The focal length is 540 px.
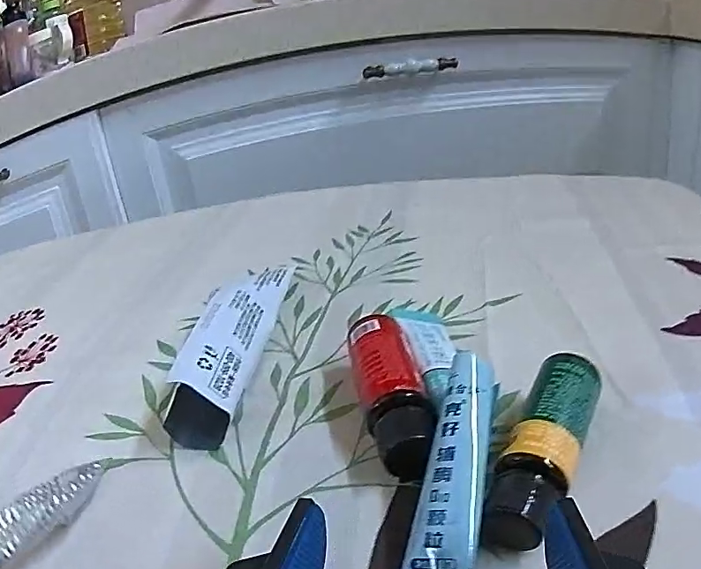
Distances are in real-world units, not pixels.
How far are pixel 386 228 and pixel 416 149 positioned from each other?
37.3 centimetres

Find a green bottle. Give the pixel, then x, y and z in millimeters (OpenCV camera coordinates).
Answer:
(536, 444), at (52, 45, 143)

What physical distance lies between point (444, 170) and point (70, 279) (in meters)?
0.492

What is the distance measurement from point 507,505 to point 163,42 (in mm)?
633

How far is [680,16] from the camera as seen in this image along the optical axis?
2.023 feet

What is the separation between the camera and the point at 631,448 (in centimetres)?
15.8

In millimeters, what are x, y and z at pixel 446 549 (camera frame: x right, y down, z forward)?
(23, 66, 124)

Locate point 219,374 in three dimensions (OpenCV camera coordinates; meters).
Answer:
(-0.048, 0.031, 0.191)

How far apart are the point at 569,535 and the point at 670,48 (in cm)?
82.8

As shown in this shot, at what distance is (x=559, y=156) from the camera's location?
2.399ft

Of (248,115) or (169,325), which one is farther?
(248,115)

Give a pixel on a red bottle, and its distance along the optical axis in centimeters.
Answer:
(390, 380), 18.2 centimeters

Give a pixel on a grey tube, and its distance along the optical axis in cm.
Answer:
(226, 353), 20.3 cm

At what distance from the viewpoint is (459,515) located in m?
0.129

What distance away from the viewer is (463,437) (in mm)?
146

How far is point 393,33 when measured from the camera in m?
0.619

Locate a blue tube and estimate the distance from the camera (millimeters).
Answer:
(448,505), 132 millimeters

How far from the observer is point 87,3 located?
2.614 feet

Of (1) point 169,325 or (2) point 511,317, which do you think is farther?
(1) point 169,325

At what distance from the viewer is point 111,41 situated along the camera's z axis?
85.3 centimetres

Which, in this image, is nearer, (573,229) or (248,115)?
(573,229)
